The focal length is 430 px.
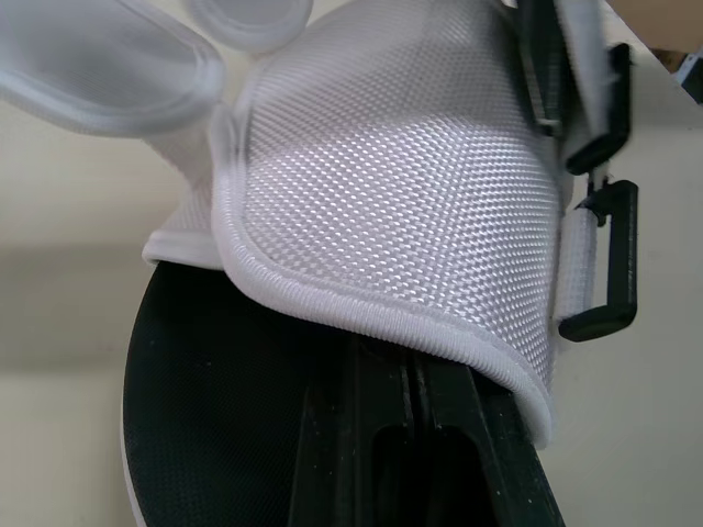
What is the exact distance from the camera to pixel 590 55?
0.291ft

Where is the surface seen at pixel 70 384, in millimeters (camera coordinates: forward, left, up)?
(157, 104, -43)

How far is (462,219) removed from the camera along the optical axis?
7.7cm

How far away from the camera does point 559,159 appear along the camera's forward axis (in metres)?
0.11

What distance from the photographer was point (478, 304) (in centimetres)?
6.8

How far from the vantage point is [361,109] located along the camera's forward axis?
8.7 cm

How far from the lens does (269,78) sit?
10.2 cm

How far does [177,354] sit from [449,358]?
74 millimetres

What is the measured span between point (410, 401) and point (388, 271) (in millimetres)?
19

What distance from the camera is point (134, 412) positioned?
0.10 meters

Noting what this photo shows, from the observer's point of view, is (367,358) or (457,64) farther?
(457,64)

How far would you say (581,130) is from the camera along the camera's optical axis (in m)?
0.10

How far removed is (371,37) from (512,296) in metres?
0.07

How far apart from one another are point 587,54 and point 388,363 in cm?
7.7

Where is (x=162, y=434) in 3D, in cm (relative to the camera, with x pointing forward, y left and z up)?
(9.9, 4.4, -3.9)

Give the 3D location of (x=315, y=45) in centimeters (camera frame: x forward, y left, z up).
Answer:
(10.5, 0.9, 5.5)

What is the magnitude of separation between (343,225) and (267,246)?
1.4cm

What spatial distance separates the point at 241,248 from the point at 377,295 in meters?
0.03

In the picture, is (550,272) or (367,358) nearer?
(367,358)

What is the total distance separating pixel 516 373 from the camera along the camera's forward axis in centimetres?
6.8

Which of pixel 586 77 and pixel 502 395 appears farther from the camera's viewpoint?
pixel 586 77
